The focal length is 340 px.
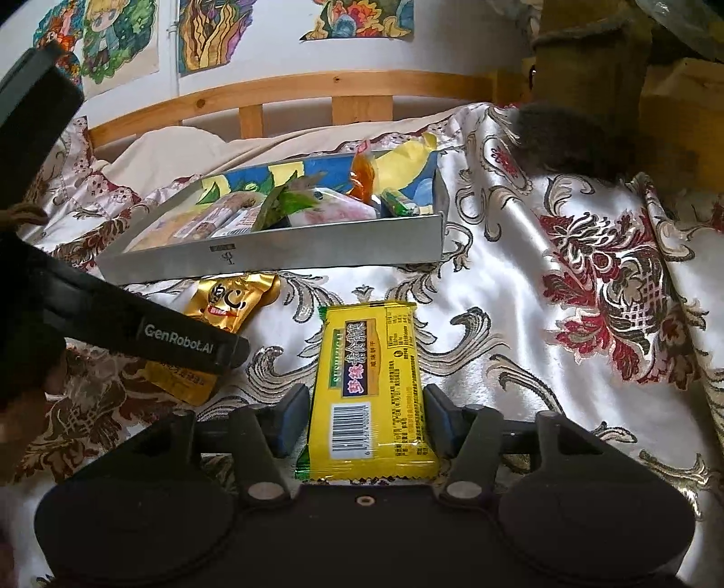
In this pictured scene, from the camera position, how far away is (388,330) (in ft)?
0.554

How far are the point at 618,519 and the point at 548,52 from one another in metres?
0.369

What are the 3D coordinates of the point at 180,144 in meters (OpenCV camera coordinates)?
(-0.356, -0.323, 0.520)

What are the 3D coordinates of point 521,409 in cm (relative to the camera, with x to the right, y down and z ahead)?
(7.3, 4.6, 14.3)

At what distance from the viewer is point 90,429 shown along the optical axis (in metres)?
0.144

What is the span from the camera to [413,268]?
0.818 ft

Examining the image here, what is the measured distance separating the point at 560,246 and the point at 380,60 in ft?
1.949

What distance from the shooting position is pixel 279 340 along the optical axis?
0.651ft

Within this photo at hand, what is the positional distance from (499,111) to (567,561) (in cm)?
43.8

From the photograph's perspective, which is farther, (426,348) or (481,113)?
(481,113)

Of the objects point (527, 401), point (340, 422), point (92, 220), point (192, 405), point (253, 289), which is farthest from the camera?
point (92, 220)

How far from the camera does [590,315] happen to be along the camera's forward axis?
0.573 ft

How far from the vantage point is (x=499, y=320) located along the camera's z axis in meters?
0.196

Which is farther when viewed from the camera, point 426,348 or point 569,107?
point 569,107

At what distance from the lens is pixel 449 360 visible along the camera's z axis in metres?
0.173

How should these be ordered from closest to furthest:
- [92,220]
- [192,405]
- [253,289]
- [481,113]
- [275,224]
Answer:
[192,405] → [253,289] → [275,224] → [481,113] → [92,220]

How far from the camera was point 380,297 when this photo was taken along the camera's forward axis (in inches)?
8.50

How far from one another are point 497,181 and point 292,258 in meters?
0.193

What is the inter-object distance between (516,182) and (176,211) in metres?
0.429

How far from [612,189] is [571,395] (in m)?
0.238

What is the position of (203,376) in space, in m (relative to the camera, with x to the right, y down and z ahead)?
(-0.093, 0.036, 0.176)

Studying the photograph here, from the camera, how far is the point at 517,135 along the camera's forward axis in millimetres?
323

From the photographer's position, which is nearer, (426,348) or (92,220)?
(426,348)
